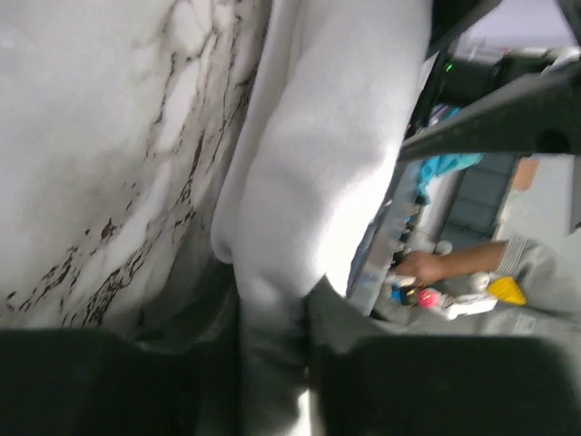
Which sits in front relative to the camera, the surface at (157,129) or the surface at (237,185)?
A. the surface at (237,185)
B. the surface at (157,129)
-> B
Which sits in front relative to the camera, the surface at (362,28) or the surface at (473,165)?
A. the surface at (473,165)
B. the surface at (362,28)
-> B
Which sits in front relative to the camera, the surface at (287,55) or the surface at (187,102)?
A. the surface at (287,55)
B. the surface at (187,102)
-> B
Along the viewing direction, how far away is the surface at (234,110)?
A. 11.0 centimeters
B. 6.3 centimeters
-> A
